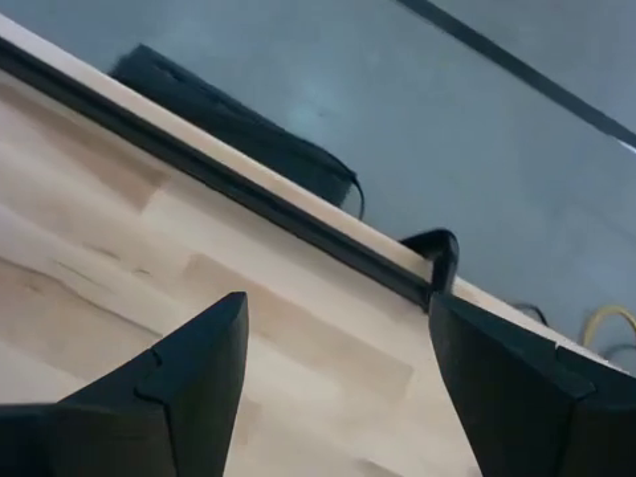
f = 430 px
From the viewpoint of this shot, is pixel 543,237 under 90 cm away?
Options: No | Yes
Answer: No
Depth estimate for pixel 317,380, please.
Options: 37.2 cm | 65.0 cm
Answer: 37.2 cm
Who's closer to the camera, pixel 611,215 or pixel 298,444?
Options: pixel 611,215 | pixel 298,444
Answer: pixel 298,444
distance camera pixel 471,355
Options: 8.7 cm | 6.2 cm
Answer: 8.7 cm
Pixel 115,199 is how far from the camera?
Options: 65.4 cm | 19.5 cm | 35.7 cm
Answer: 35.7 cm
